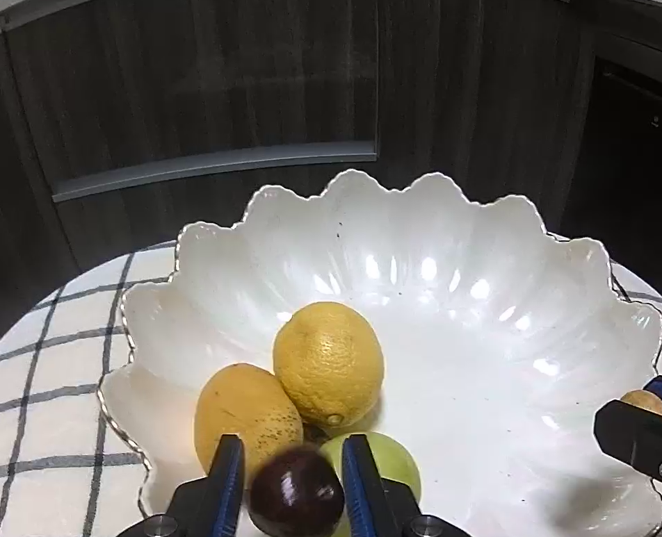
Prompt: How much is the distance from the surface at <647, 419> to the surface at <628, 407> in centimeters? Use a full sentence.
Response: The distance separating the surface at <647, 419> and the surface at <628, 407> is roughly 1.0 cm.

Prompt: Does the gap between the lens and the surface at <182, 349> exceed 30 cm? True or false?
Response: False.

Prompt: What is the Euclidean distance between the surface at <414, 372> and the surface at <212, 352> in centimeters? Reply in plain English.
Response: Straight-line distance, the surface at <414, 372> to the surface at <212, 352>: 11.8 cm.

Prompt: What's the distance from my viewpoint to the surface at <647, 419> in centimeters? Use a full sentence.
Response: The picture puts the surface at <647, 419> at a depth of 9.9 cm.

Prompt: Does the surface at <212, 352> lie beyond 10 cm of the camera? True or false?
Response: True.

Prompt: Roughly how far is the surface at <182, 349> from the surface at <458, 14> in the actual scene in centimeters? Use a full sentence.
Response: The distance separating the surface at <182, 349> and the surface at <458, 14> is roughly 66.5 cm.

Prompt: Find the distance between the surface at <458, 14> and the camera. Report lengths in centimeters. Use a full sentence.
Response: The distance between the camera and the surface at <458, 14> comes out to 59.0 cm.

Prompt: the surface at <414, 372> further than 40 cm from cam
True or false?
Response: False.

